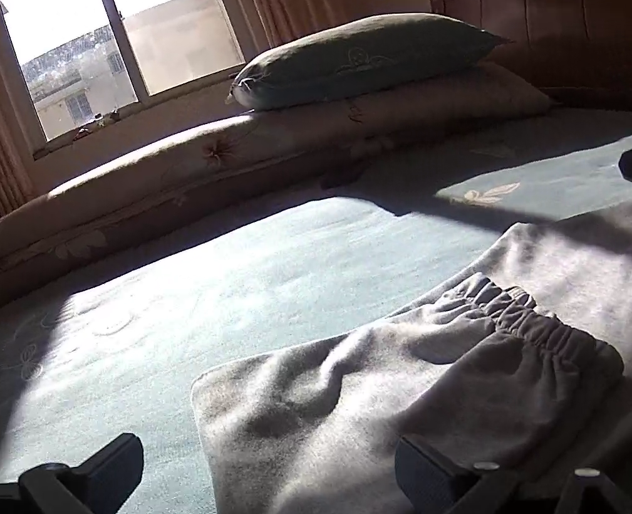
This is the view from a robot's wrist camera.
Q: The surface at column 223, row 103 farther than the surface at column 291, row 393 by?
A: Just about 7.1 ft.
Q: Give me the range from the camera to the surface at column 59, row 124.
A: The surface at column 59, row 124 sits about 7.7 ft away.
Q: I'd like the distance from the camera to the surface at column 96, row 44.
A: It's roughly 7.6 ft from the lens.
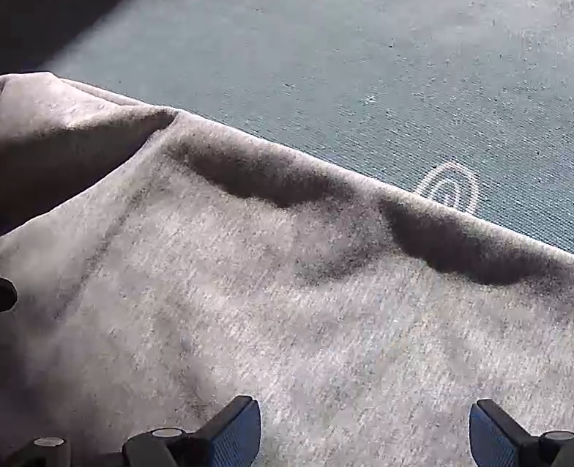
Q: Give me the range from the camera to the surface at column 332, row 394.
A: The surface at column 332, row 394 sits about 0.6 ft away.
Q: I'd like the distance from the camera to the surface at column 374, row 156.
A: It's roughly 0.8 ft from the lens.
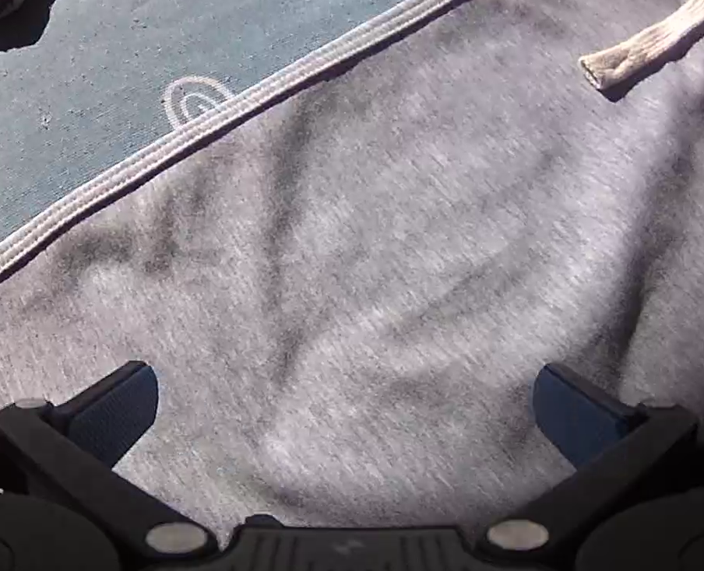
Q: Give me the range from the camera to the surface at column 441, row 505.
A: The surface at column 441, row 505 sits about 0.5 ft away.
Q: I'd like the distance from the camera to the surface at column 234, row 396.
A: It's roughly 0.5 ft from the lens.
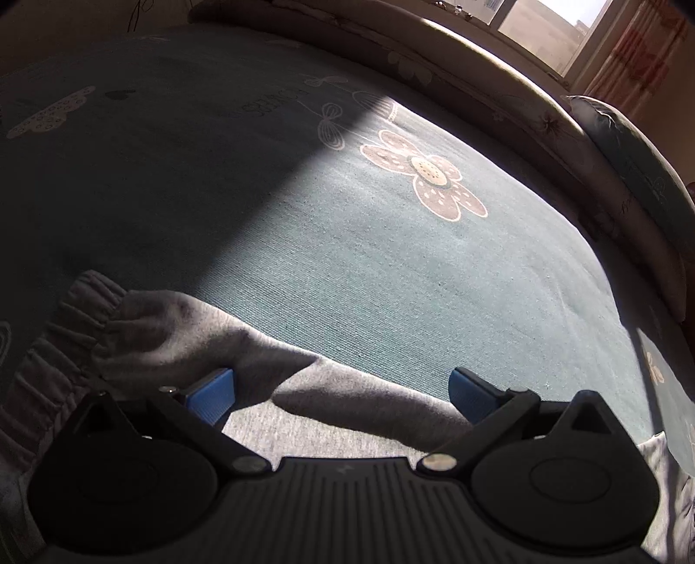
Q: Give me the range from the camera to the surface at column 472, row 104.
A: The surface at column 472, row 104 sits about 2.2 ft away.
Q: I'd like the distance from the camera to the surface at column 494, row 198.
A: It's roughly 1.4 ft from the lens.
